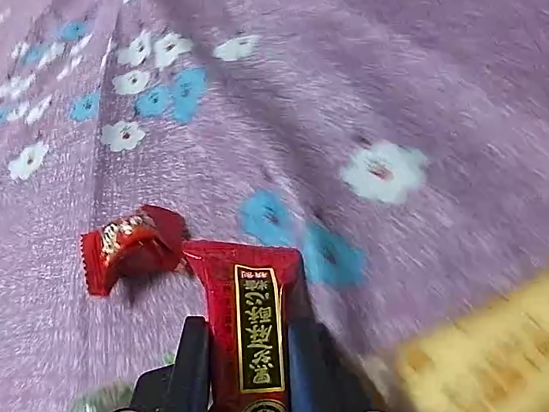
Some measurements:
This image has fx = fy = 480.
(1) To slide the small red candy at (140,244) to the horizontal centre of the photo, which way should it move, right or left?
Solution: Right
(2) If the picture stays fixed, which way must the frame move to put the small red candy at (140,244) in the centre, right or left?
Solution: Left
